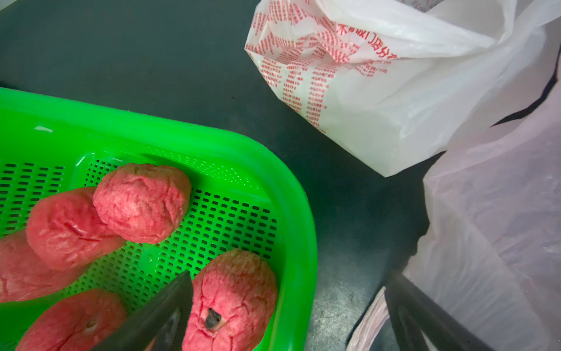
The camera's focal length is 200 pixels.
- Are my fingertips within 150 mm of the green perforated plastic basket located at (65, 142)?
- No.
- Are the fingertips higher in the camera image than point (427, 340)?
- Yes.
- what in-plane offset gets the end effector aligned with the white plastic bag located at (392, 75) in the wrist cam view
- 74 mm to the right / 85 mm up.
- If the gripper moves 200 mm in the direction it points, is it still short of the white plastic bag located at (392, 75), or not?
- No.
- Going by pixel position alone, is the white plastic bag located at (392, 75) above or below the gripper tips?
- Above.
